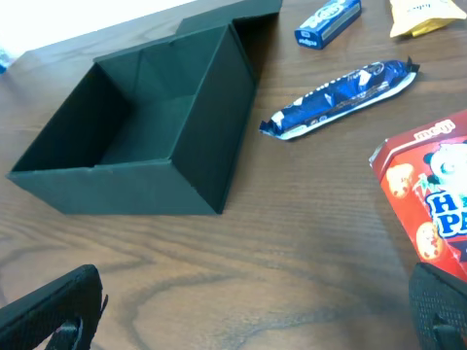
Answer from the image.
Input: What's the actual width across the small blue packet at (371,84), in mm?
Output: 32 millimetres
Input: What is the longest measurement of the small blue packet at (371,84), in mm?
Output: 147 millimetres
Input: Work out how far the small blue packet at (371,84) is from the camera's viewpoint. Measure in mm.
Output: 276 millimetres
